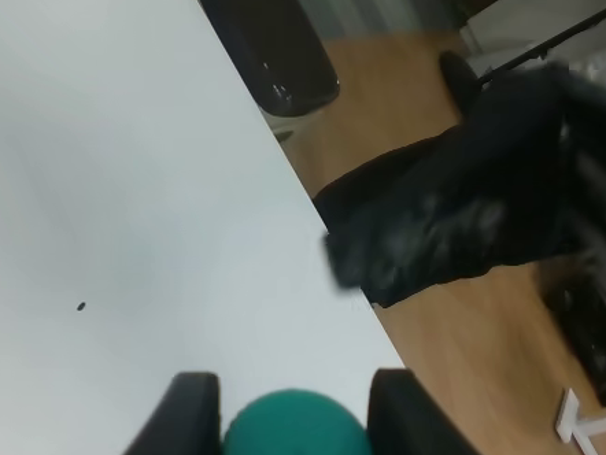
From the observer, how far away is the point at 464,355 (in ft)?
8.049

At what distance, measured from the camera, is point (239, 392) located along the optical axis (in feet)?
1.771

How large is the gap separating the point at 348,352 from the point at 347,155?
5.330ft

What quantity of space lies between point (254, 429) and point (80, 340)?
1.207 feet

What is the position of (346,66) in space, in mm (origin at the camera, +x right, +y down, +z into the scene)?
(131, -492, 2549)

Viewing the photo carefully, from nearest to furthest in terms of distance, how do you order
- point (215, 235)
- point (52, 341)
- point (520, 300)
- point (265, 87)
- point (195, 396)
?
point (195, 396) < point (52, 341) < point (215, 235) < point (265, 87) < point (520, 300)

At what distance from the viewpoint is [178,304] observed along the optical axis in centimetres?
53.2

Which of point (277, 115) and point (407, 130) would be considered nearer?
point (277, 115)

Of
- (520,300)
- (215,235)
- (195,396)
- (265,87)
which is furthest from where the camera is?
(520,300)

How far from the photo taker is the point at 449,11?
3.569 metres

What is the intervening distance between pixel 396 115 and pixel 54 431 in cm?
234.8

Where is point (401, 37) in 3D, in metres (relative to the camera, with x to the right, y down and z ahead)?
(0.356, -0.692, 3.062)

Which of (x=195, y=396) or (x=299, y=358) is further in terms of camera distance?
(x=299, y=358)

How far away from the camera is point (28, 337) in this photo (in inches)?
16.83

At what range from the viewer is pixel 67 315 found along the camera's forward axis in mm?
455

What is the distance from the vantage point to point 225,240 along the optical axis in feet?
1.987

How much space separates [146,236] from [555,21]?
2870 mm

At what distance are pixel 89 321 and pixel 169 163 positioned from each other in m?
0.165

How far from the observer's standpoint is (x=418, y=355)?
7.320ft

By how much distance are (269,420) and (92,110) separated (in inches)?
18.86

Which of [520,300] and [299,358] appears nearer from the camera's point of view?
[299,358]

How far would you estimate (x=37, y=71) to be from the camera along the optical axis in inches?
20.83

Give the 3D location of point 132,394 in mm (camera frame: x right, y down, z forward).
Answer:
(-96, 93, 466)
